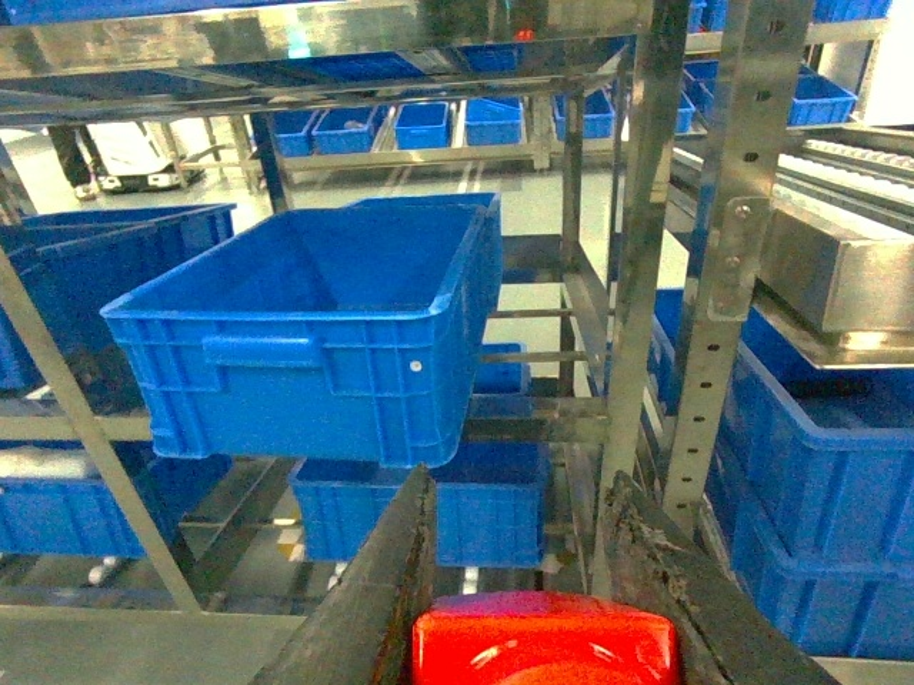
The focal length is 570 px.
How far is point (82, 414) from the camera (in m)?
0.70
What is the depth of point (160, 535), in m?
0.84
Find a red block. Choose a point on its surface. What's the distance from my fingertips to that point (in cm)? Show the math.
Where the fingertips would meet: at (517, 485), depth ≈ 10.1 cm
Red block: at (543, 642), depth ≈ 6.7 cm
Ahead = object depth - fingertip depth = 6.7 - 10.1 = -3.4 cm
Right of the fingertips ≈ 0.0 cm
Down from the fingertips ≈ 1.1 cm
Distance = sqrt(ahead^2 + right^2 + down^2) = sqrt((-3.4)^2 + 0.0^2 + 1.1^2) = 3.6 cm
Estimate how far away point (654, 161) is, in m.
0.48
